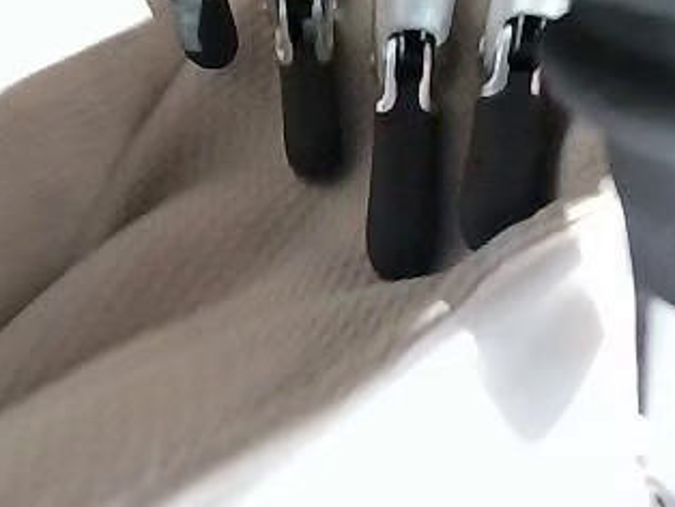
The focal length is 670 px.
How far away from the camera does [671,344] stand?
0.076 meters

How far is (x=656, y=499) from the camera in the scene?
8.9cm

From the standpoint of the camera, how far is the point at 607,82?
0.063m

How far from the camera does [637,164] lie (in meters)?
0.067

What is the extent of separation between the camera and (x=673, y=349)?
0.076 meters

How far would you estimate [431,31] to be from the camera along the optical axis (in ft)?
0.429

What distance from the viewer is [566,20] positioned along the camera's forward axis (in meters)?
0.065
